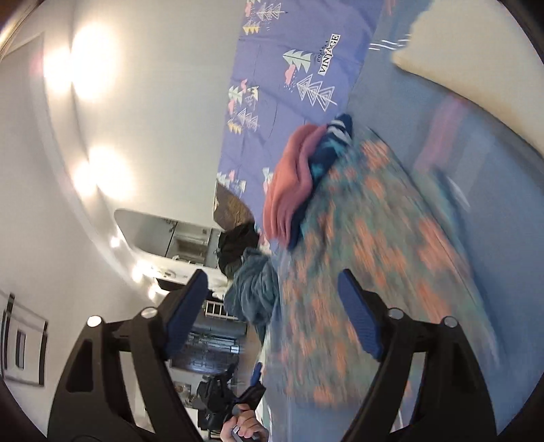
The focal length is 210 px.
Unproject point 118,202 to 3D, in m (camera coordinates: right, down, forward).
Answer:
(-1.741, -0.147, 1.896)

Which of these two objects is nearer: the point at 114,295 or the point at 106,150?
the point at 106,150

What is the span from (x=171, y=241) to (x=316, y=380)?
4.216 meters

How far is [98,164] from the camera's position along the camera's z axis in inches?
57.87

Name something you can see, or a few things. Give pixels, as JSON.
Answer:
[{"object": "cream pillow", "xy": [469, 68]}]

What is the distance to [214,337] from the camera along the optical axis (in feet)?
14.457

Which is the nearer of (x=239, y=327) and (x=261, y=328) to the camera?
(x=261, y=328)

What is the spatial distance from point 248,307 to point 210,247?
3167mm

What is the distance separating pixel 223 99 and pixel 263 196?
0.641m

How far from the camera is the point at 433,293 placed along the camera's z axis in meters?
0.125

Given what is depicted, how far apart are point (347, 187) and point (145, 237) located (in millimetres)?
3797

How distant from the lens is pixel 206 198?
1.760 meters

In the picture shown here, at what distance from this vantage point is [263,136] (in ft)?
3.206

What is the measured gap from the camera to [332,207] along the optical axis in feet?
1.107

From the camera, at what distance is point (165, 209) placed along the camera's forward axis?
6.341ft

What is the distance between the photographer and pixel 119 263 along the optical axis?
2499mm

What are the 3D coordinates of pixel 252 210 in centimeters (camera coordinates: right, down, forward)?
(-12.6, -3.3, 131.7)

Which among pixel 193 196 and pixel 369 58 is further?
pixel 193 196
